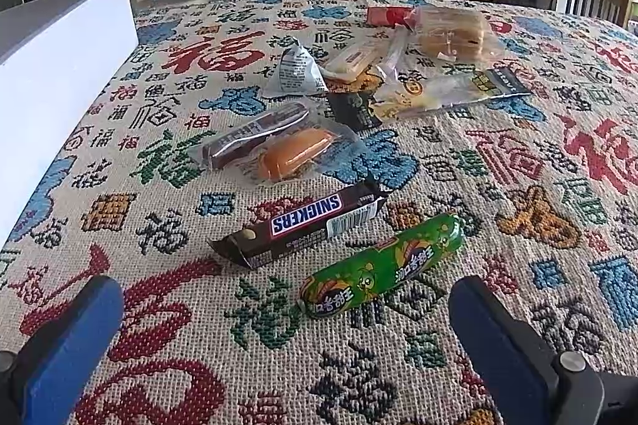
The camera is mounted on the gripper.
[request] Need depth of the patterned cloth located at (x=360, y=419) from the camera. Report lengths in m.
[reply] Roughly 0.138 meters.
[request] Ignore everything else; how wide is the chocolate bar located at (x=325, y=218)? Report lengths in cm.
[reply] Roughly 2.3 centimeters.
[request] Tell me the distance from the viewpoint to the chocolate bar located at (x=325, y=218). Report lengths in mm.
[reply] Roughly 210 millimeters.
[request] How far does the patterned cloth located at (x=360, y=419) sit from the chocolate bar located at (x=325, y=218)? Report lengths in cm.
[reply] Roughly 10.8 centimeters.
